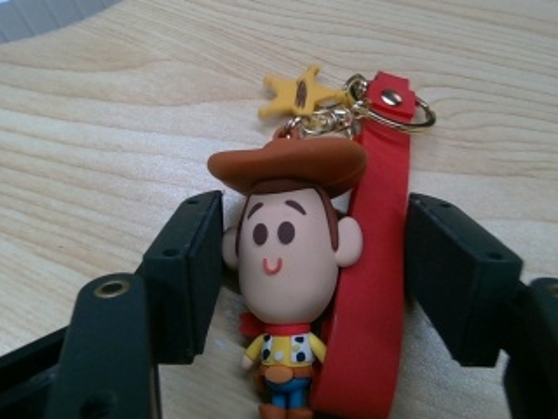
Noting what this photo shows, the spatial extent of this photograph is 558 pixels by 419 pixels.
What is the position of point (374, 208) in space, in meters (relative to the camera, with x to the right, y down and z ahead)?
(0.024, 0.000, 0.095)

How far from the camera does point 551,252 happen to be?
11.0 cm

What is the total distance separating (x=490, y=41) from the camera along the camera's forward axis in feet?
0.501

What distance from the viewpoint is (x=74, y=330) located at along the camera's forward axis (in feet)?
0.173

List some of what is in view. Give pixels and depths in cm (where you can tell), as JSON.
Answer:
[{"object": "cowboy keychain", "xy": [290, 262], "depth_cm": 7.8}, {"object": "red strap", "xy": [372, 262], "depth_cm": 8.8}, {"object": "yellow star charm", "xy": [295, 89], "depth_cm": 13.2}, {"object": "metal ring", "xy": [431, 117]}]

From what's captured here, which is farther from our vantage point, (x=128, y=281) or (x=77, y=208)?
(x=77, y=208)

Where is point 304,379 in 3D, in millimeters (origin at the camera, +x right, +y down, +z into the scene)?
(5, 35, 77)

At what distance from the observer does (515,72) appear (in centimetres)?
14.4

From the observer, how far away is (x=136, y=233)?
11.4 centimetres

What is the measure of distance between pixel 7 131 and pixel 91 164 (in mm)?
35

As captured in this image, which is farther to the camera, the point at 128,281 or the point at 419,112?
the point at 419,112

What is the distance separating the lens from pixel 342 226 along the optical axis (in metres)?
0.086

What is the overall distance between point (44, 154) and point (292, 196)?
0.093 meters

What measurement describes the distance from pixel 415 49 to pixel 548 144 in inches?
2.37

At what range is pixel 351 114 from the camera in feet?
0.396

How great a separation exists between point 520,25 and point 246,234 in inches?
6.12

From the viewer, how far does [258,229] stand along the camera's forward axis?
82 millimetres

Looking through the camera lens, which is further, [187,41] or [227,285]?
[187,41]
